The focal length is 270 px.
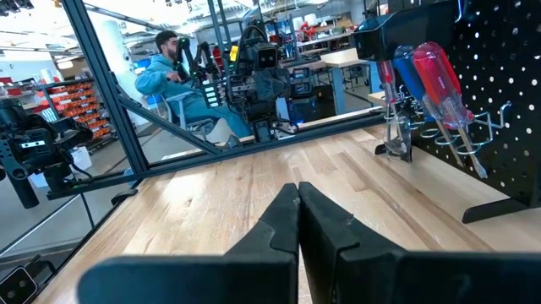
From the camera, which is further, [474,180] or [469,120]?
[474,180]

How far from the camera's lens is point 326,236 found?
0.07 meters

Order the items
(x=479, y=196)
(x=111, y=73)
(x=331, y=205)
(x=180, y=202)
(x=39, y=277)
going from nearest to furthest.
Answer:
1. (x=331, y=205)
2. (x=479, y=196)
3. (x=39, y=277)
4. (x=180, y=202)
5. (x=111, y=73)

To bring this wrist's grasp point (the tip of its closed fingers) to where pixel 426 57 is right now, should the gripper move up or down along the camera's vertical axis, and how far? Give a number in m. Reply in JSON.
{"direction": "up", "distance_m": 0.115}

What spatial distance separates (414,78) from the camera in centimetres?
32.4

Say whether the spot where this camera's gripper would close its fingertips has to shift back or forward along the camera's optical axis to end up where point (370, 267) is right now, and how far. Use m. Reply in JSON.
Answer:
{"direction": "back", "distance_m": 0.062}

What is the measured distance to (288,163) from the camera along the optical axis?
63.7cm

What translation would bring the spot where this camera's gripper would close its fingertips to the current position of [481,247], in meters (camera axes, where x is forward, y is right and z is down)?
(0.193, 0.225, 0.089)

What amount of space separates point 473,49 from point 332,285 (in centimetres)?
37.7

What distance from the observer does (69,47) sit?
397.3 centimetres

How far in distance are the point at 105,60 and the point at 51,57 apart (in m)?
4.25

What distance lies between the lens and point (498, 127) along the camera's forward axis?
315 millimetres

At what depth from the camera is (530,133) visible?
0.919 ft

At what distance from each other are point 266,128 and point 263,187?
25.6 centimetres

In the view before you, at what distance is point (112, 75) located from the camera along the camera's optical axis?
693mm

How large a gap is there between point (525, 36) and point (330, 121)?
1.787 ft

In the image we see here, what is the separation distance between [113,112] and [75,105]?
13.345 ft

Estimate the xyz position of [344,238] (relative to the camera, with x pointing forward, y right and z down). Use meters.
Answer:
(0.064, 0.018, 0.020)

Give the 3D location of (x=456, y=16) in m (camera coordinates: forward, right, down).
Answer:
(0.335, 0.230, -0.165)

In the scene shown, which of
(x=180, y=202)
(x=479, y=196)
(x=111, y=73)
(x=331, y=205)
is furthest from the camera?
(x=111, y=73)

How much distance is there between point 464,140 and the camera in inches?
13.09

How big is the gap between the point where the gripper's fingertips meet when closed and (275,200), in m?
0.02

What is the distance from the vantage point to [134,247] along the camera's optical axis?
450 millimetres

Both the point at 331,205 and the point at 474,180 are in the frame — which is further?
the point at 474,180

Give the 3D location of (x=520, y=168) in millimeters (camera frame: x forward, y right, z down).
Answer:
(302, 279, 20)

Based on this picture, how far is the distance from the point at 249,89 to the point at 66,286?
0.45 meters

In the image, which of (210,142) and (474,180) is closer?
(474,180)
